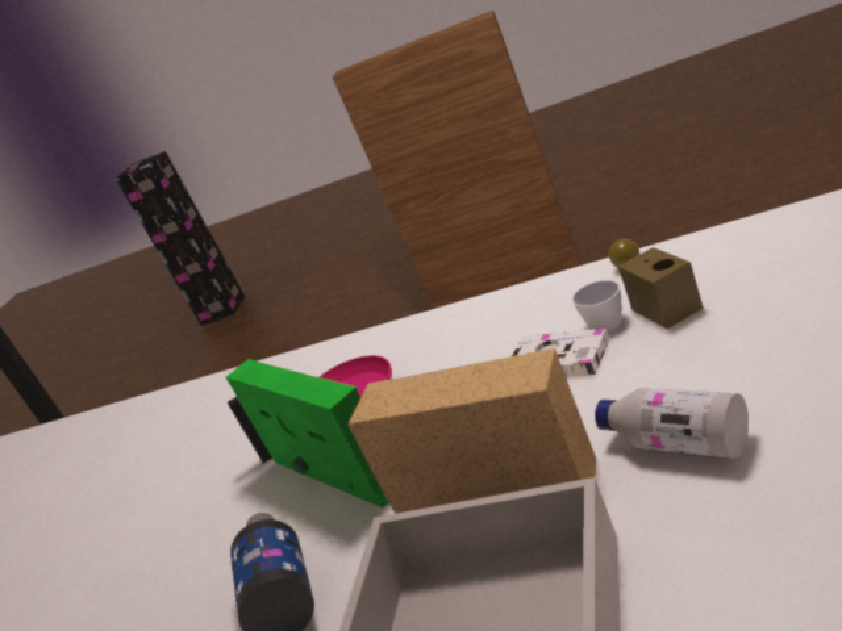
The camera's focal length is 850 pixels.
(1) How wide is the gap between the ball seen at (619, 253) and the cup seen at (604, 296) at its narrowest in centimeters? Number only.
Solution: 8.5
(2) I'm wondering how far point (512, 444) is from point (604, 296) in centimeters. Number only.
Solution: 34.0
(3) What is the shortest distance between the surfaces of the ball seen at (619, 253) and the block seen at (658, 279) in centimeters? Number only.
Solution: 7.5
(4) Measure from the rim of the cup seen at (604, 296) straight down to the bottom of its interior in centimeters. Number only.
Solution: 3.9
